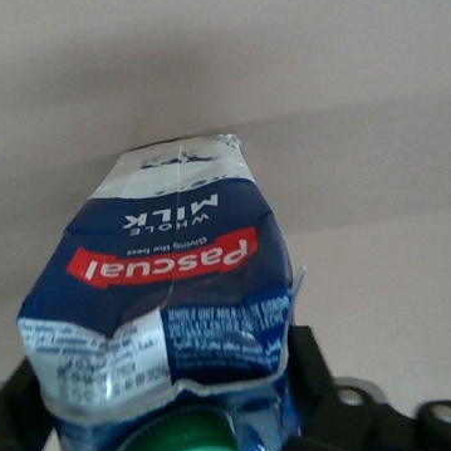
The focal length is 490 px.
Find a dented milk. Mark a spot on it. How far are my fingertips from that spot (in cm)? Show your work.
Where the fingertips would meet: pixel (178, 343), depth: about 16.4 cm
Dented milk: pixel (163, 279), depth: about 14.5 cm
Forward = object depth - fingertip depth = 14.5 - 16.4 = -1.9 cm
Right of the fingertips: about -0.3 cm
Down from the fingertips: about -2.6 cm
Straight-line distance = sqrt(forward^2 + right^2 + down^2) = sqrt((-1.9)^2 + (-0.3)^2 + (-2.6)^2) = 3.2 cm
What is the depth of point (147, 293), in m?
0.139
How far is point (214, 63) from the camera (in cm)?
27.8
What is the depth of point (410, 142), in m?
0.297
